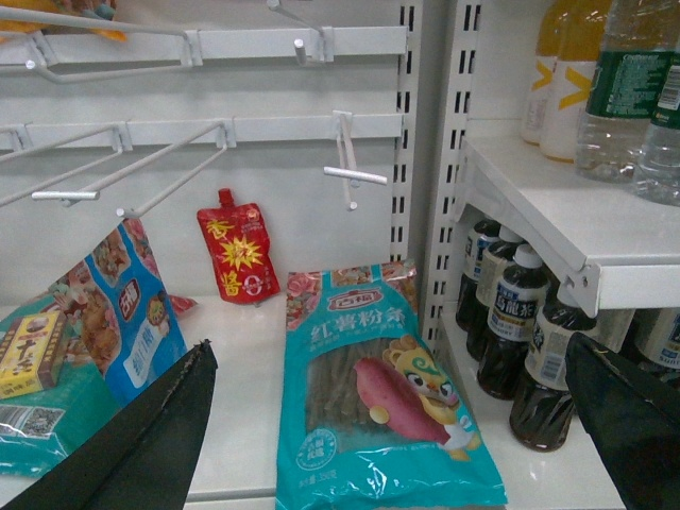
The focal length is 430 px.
What gripper opening do I need for the red pouch @ (x=232, y=228) (m)? Answer in JSON.
=> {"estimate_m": 0.089}
How far into the scene is the red pouch @ (x=232, y=228), counting from the camera (m)? Answer in JSON.
=> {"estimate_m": 0.622}
How long is the red pouch @ (x=232, y=228), measured along its longest visible side (m)? Answer in JSON.
=> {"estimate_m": 0.177}
What's the as-the-crow-flies distance from the red pouch @ (x=232, y=228) to the teal noodle packet @ (x=378, y=430) (m)? Answer in JSON.
=> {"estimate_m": 0.362}
Compute the depth of the teal noodle packet @ (x=378, y=430) in camera coordinates. (in m) Answer in JSON.
=> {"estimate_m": 0.404}
